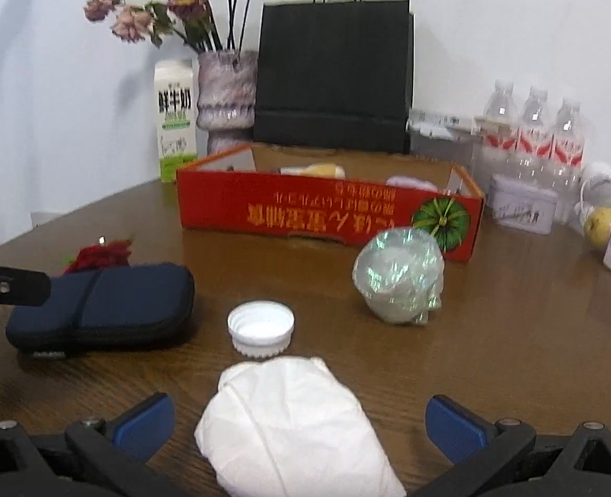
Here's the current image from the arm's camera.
farther target (the pouch at 108,308, the pear at 600,225) ... The pear.
farther object (the iridescent wrapped ball at 397,277 | the crumpled white cloth at 290,431) ... The iridescent wrapped ball.
the iridescent wrapped ball at 397,277 → the white bottle cap at 260,329 length ... 9.3 cm.
the tin at 522,204 camera range ... 50.8 cm.
deeper of the white bottle cap at 260,329 and the surface at 444,133 ... The surface at 444,133.
greater camera distance (the surface at 226,126, the surface at 274,193) ... The surface at 226,126.
lens-to-surface at 6,349 distance ... 21.8 cm.
